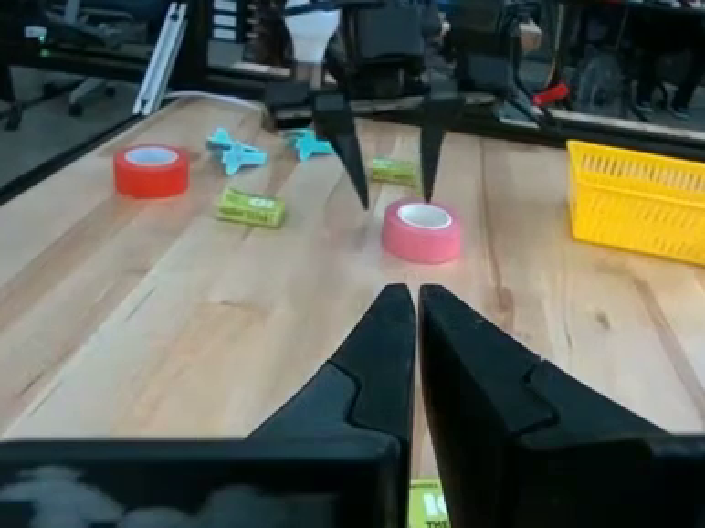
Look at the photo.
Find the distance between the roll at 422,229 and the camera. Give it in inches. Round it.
17 in
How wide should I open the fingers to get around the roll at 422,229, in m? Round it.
0.06 m
